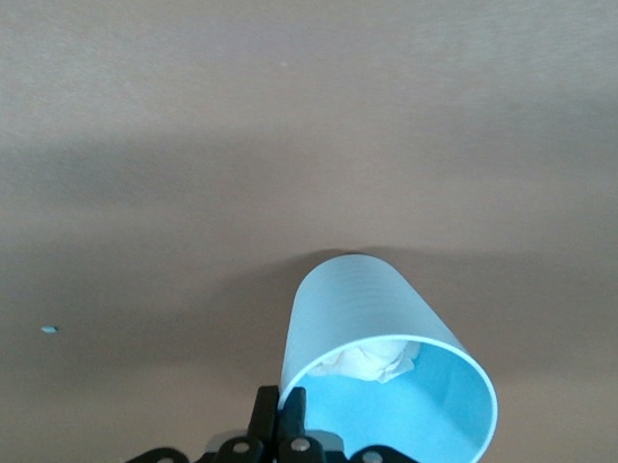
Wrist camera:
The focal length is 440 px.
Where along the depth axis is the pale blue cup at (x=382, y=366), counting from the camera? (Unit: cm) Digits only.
20.0
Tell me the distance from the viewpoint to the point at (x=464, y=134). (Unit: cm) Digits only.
20.3
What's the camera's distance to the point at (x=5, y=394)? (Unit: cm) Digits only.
25.8
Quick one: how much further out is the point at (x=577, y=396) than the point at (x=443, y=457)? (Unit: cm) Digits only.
8.5
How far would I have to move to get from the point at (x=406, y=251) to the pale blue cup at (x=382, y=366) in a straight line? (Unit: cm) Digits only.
5.8
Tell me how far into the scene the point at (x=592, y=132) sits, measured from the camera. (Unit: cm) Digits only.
20.1
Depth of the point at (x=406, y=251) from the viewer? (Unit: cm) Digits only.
22.1
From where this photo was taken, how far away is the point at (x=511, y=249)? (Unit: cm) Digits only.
21.8
